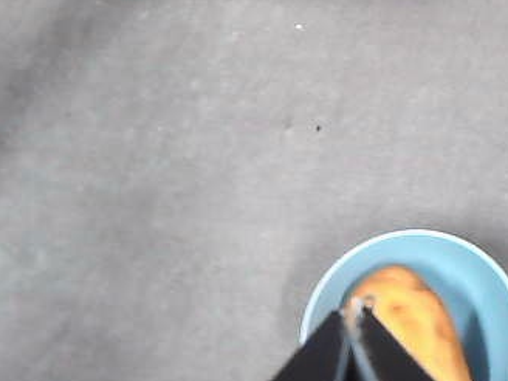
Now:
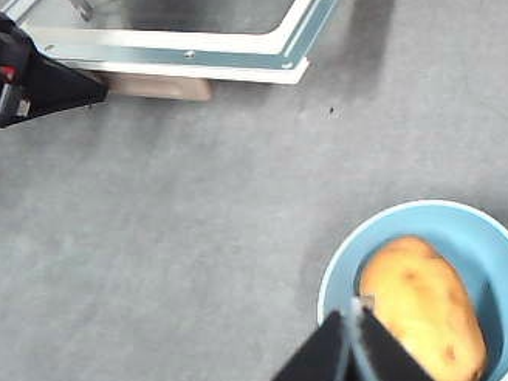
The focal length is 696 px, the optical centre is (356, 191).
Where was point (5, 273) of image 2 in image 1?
out of view
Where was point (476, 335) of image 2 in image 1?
[462, 371]
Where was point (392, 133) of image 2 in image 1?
[380, 155]
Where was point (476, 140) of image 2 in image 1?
[465, 165]
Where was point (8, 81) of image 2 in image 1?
moved
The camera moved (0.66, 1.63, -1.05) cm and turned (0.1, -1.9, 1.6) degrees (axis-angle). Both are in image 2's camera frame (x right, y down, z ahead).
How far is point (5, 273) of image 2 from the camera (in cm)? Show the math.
Same point in image 1: out of view, so can't triangulate
Estimated depth ≈ 53.9 cm
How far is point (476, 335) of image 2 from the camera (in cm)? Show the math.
Same point in image 1: (462, 371)
Lens distortion: small
With the camera's turn undone = (462, 371) rotated by (-0.1, 1.9, -1.6) degrees = (491, 370)
Disparity in y = 370 - 335 = 35 px
Pixels from centre = 370 - 191 = 179 px
Depth = (focal length · move down - pixels from centre · move ahead) / disparity = (696 · 1.63 - 179 · (-1.05)) / 35 = (1134.48 - (-187.95)) / 35 = 1322.43 / 35 = 37.8 cm
